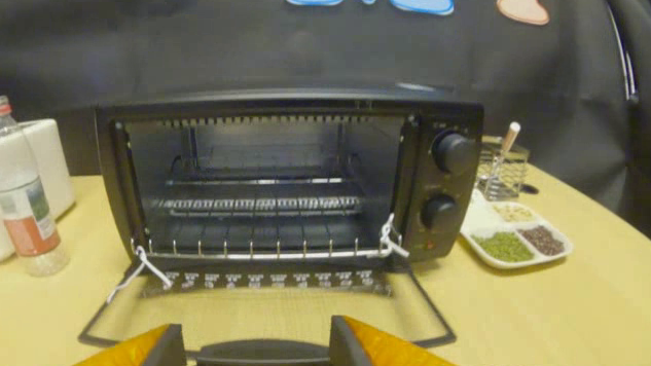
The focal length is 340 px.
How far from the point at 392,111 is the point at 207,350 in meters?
0.262

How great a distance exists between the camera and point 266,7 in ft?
1.704

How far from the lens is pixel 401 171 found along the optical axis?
11.37 inches

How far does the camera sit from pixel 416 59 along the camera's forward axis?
0.587m

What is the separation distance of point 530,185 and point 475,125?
40.6cm

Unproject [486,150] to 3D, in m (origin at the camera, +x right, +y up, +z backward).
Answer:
(0.279, 0.060, -0.513)

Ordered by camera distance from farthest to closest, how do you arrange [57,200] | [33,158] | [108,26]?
[108,26], [57,200], [33,158]

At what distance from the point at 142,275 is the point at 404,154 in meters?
0.297

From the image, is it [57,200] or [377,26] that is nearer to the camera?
[57,200]

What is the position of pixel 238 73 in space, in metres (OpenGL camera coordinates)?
(-0.153, 0.230, -0.559)

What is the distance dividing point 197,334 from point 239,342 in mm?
39

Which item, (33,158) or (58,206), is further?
(58,206)

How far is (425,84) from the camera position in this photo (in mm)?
607

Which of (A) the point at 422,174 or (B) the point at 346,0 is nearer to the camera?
(A) the point at 422,174

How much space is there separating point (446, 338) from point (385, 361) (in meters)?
0.180

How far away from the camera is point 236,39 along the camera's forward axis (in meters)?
0.534

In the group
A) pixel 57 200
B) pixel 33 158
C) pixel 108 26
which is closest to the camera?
pixel 33 158

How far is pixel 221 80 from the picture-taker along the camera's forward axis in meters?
0.558

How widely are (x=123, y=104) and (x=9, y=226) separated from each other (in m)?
0.222

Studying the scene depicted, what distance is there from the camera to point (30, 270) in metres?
0.261

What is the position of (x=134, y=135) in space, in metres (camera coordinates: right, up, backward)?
(-0.169, 0.050, -0.256)

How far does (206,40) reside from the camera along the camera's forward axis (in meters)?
0.524

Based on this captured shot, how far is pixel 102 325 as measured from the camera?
0.225 m
